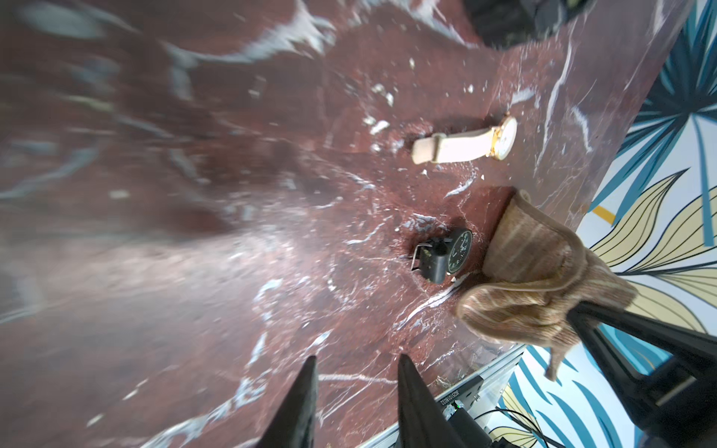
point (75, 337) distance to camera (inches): 3.9
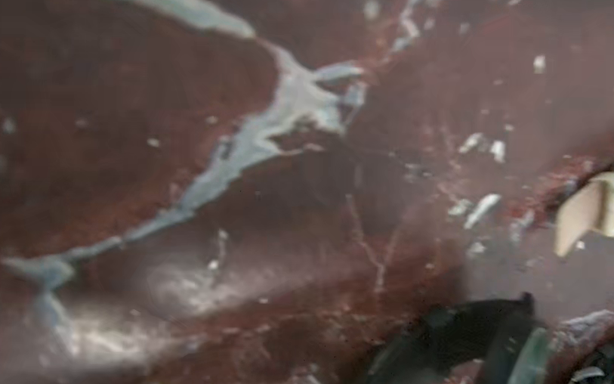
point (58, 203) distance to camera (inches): 3.5
